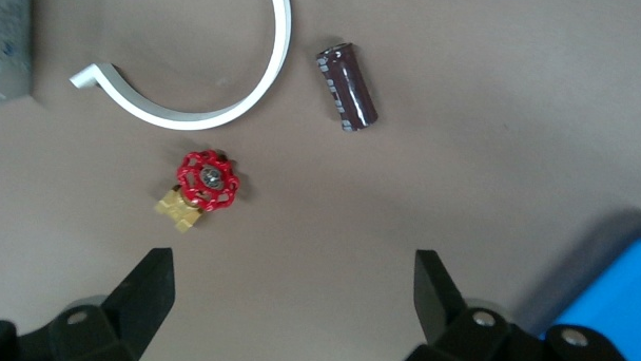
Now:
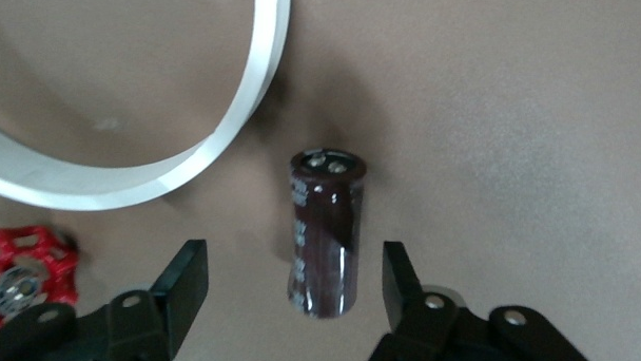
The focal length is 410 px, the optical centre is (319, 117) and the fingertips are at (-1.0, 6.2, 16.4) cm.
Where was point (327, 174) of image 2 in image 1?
[333, 52]
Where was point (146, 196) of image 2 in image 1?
[246, 107]
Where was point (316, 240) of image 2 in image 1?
[339, 85]
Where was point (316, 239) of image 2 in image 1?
[339, 85]
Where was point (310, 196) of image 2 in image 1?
[328, 62]
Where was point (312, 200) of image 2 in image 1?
[330, 66]
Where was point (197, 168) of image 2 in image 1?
[269, 79]
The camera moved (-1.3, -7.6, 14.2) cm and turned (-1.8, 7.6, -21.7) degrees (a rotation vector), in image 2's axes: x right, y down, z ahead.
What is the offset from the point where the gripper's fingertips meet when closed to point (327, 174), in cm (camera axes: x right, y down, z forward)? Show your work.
Same point in image 1: (333, 52)
Lens distortion: small
Without the rotation = (333, 52) rotated by (1.8, -7.6, 21.7) degrees = (305, 39)
Parallax in y = 39 - 174 = -135 px
Pixels from centre = 39 - 117 = -78 px
Depth = (focal length * move down - pixels from centre * move ahead) / parallax = (410 * (-7.6) - (-78) * 14.2) / (-135) = (-3116 - (-1107.6)) / (-135) = -2008.4 / (-135) = 14.9 cm
Right of the camera = (x - centre x) * depth / focal length = (327 - 319) * 14.9 / 410 = 0.3 cm
Down from the camera = (y - centre y) * depth / focal length = (174 - 117) * 14.9 / 410 = 2.1 cm
From the fingertips = (right, down, depth) - fingertips = (0.3, 2.1, 14.9) - (-1.0, 6.2, 16.4) = (1.3, -4.1, -1.5) cm
Between the fingers? no
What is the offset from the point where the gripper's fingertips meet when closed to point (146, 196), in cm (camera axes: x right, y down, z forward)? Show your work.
Same point in image 1: (246, 107)
Lens distortion: small
Without the rotation = (246, 107) rotated by (1.8, -7.6, 21.7) degrees = (201, 56)
Parallax in y = 56 - 196 = -140 px
Pixels from centre = 56 - 117 = -61 px
Depth = (focal length * move down - pixels from centre * move ahead) / parallax = (410 * (-7.6) - (-61) * 14.2) / (-140) = (-3116 - (-866.2)) / (-140) = -2249.8 / (-140) = 16.1 cm
Right of the camera = (x - centre x) * depth / focal length = (146 - 319) * 16.1 / 410 = -6.8 cm
Down from the camera = (y - centre y) * depth / focal length = (196 - 117) * 16.1 / 410 = 3.1 cm
From the fingertips = (right, down, depth) - fingertips = (-6.8, 3.1, 16.1) - (-1.0, 6.2, 16.4) = (-5.8, -3.1, -0.3) cm
Between the fingers? no
